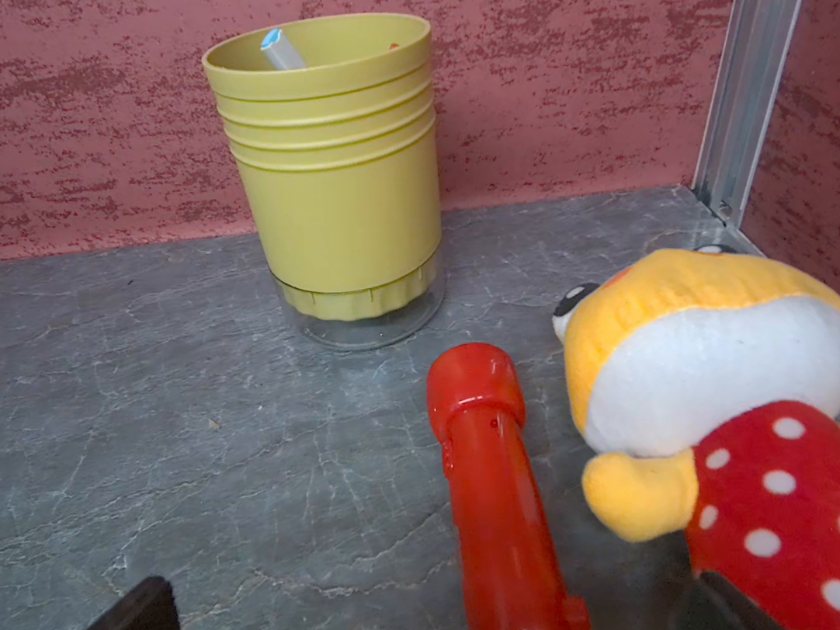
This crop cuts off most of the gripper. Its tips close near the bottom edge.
[request] find the forward offset of the round yellow ribbed plastic cup seen at x=339, y=181 from the fingertips along the gripper's axis
[reply] 18.9 cm.
[request] From what the wrist cam shows, up or down to be dead-on the round yellow ribbed plastic cup seen at x=339, y=181?
[reply] Up.
[request] teleop check: sideways distance from claw to the round yellow ribbed plastic cup seen at x=339, y=181?
[reply] Left 4.2 cm.
